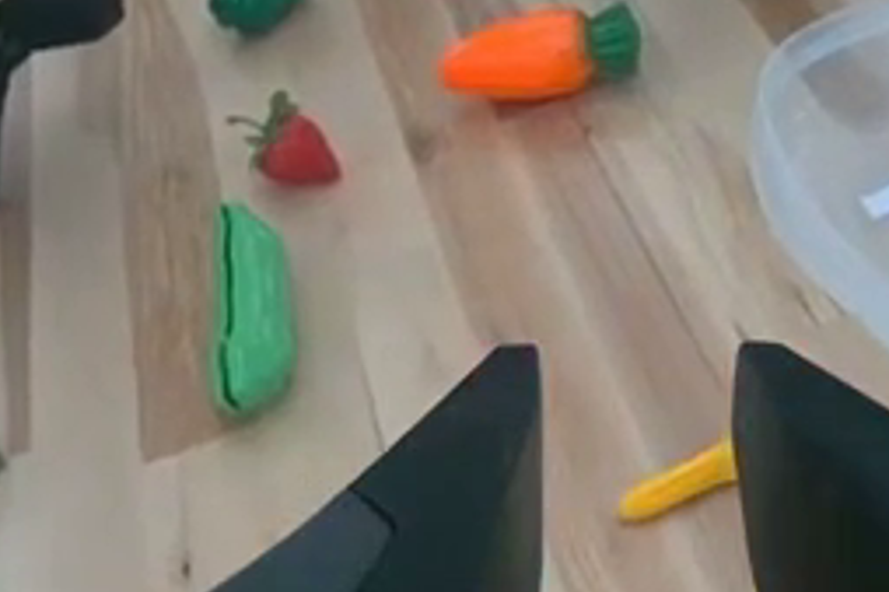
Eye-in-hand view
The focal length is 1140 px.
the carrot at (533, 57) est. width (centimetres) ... 3.9
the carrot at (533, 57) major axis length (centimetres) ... 9.2
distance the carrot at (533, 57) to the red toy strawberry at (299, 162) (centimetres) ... 11.4
